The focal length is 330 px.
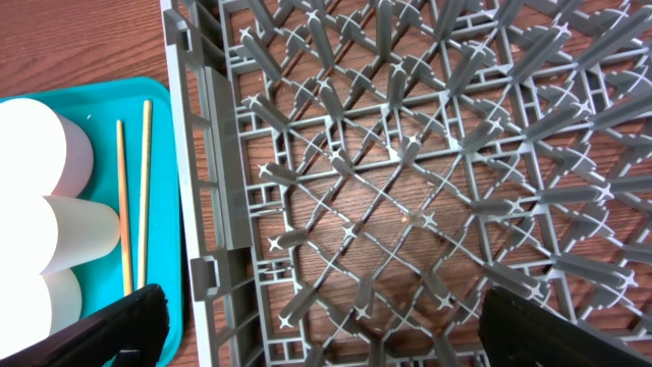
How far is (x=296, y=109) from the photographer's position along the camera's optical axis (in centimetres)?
31.1

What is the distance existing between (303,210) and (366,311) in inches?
4.94

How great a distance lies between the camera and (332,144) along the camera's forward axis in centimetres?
30.2

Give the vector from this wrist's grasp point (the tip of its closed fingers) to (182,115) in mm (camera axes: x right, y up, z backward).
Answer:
(-102, 83, -146)

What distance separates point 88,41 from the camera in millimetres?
389

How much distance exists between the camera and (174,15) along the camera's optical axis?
257 millimetres

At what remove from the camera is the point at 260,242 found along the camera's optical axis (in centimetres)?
31.5

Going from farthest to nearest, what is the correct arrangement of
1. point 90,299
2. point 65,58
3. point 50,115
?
1. point 65,58
2. point 90,299
3. point 50,115

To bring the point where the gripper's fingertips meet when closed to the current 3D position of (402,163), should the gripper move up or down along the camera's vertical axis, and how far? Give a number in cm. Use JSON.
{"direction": "up", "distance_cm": 5.1}

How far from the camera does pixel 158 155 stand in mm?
354

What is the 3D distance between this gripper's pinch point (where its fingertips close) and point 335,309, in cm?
21.5

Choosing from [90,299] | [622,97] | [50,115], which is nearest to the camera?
[622,97]

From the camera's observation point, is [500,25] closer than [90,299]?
Yes

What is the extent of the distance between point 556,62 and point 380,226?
20.7 cm

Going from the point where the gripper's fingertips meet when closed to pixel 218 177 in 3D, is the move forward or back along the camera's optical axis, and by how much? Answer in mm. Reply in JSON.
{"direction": "forward", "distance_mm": 179}

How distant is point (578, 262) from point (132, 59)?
46.7cm

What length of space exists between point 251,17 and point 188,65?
117mm

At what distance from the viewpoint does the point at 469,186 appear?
28.5 cm

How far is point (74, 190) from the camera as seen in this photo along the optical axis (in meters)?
0.340

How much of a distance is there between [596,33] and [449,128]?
14.1 cm

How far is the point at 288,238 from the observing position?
24.8 cm

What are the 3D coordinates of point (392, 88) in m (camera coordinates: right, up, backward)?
(0.052, 0.070, -0.247)

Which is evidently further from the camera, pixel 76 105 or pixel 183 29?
pixel 76 105

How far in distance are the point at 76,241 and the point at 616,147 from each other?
469 millimetres

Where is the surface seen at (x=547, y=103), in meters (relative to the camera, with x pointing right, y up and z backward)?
(0.190, 0.067, -0.278)

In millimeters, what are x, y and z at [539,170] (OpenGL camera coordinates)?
(180, 10, -273)

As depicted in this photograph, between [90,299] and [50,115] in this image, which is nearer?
[50,115]
